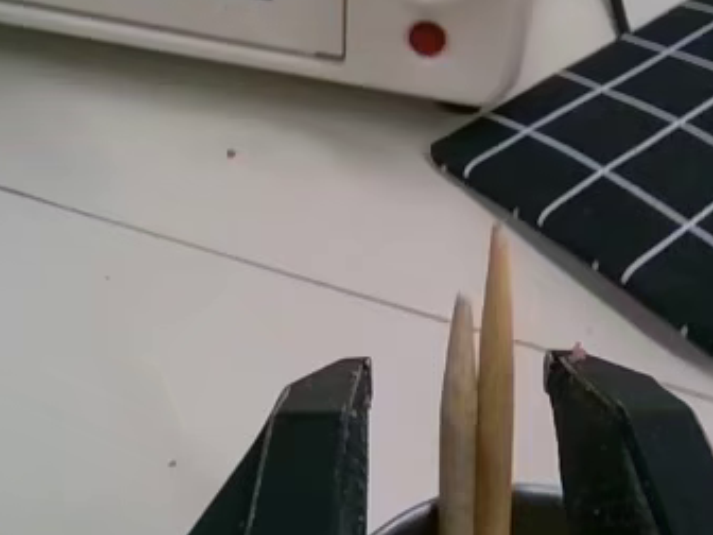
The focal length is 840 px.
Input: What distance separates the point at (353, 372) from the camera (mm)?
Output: about 92 millimeters
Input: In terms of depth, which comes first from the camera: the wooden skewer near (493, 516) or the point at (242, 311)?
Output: the wooden skewer near (493, 516)
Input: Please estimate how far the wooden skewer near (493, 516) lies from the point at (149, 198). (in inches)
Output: about 9.2 inches
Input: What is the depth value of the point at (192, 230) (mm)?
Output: about 289 millimeters
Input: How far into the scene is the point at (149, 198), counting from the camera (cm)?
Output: about 30.1 centimeters
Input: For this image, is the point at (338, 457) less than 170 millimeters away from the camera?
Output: yes
